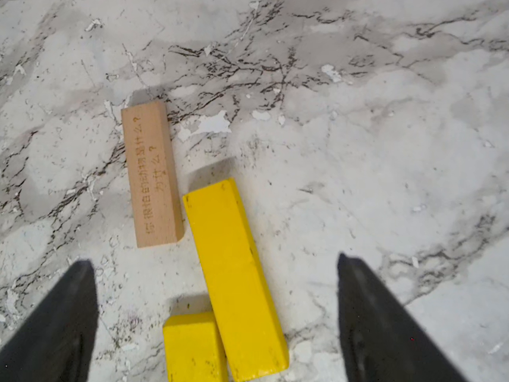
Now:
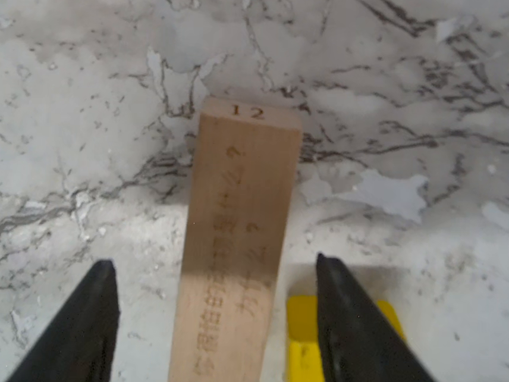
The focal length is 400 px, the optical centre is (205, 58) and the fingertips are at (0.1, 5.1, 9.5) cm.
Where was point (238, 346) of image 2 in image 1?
[161, 209]
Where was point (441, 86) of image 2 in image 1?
[215, 71]
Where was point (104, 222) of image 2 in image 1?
[101, 188]
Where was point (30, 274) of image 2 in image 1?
[73, 231]
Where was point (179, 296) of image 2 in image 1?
[131, 194]
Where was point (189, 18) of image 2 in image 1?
[116, 82]
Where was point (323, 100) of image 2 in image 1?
[174, 94]
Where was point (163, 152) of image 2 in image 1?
[119, 142]
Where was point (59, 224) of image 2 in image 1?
[82, 197]
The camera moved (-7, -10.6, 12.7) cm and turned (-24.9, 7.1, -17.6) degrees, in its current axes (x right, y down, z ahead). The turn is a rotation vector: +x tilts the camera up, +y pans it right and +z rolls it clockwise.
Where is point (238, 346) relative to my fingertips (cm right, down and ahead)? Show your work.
Same point in image 1: (161, 209)
Lens distortion: small
Corrected for the turn = (161, 209) rotated by (24.9, -7.1, 17.6) degrees = (97, 5)
Disparity in y = 5 - 346 = -341 px
Pixels from centre = 5 - 58 = -53 px
Depth = (focal length * move down - pixels from centre * move ahead) / disparity = (400 * (-10.6) - (-53) * 12.7) / (-341) = (-4240 - (-673.1)) / (-341) = -3566.9 / (-341) = 10.5 cm
Right of the camera ~ 0.9 cm
Down from the camera ~ 7.1 cm
Offset = (right, down, depth) - fingertips = (0.9, 7.1, 10.5) - (0.1, 5.1, 9.5) = (0.8, 2.0, 1.0) cm
Between the fingers? no
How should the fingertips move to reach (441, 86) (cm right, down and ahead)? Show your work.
Same point in image 1: (215, 71)
Lens distortion: small
Corrected for the turn = (215, 71) rotated by (24.9, -7.1, 17.6) degrees = (188, -115)
Disparity in x = 188 - 441 = -253 px
Pixels from centre = 188 - 205 = -17 px
Depth = (focal length * move right - pixels from centre * move ahead) / disparity = (400 * (-7) - (-17) * 12.7) / (-253) = (-2800 - (-215.9)) / (-253) = -2584.1 / (-253) = 10.2 cm
Right of the camera = (x - centre x) * depth / focal length = (441 - 205) * 10.2 / 400 = 6.0 cm
Down from the camera = (y - centre y) * depth / focal length = (86 - 58) * 10.2 / 400 = 0.7 cm
Offset = (right, down, depth) - fingertips = (6.0, 0.7, 10.2) - (0.1, 5.1, 9.5) = (5.9, -4.4, 0.7) cm
Between the fingers? no
